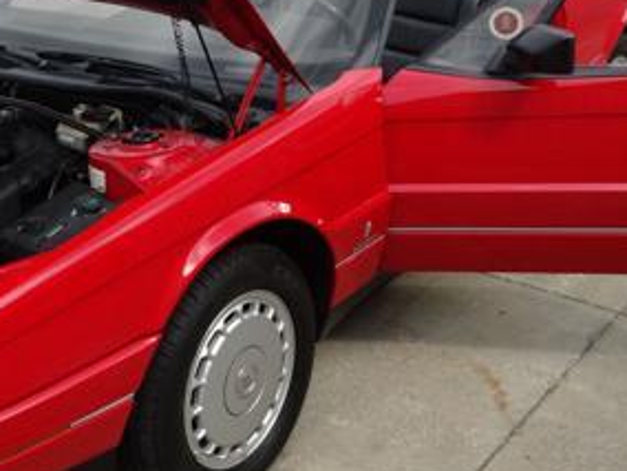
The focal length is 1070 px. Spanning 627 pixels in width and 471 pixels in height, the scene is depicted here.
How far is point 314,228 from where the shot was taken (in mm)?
2888

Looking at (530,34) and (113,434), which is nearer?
(113,434)

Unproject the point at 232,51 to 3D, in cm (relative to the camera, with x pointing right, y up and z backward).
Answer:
(-23, 54, -311)

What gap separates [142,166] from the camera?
259 cm

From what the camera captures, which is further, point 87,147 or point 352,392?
point 352,392

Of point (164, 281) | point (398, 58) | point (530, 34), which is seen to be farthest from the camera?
point (398, 58)

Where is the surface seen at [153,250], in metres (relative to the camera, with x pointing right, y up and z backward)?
(-0.36, -0.03, -2.38)

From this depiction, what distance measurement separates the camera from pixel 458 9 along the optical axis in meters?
3.85

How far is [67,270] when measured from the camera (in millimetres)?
2205

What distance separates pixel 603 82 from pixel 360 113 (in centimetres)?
69

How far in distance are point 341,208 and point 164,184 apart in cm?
68

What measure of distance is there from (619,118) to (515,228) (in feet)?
1.42

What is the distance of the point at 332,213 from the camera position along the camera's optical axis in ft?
9.68

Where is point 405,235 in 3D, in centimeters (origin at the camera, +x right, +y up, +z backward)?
(27, 0, -330)

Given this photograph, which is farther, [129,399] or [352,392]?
[352,392]

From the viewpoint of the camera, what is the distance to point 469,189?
10.5ft

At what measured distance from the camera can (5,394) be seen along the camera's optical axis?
7.09 feet

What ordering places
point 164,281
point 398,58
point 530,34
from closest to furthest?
1. point 164,281
2. point 530,34
3. point 398,58

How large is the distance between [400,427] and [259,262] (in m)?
0.77

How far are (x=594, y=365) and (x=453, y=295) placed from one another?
57cm

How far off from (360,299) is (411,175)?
761mm

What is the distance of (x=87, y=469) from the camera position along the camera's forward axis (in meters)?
2.45

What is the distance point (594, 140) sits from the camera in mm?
3154
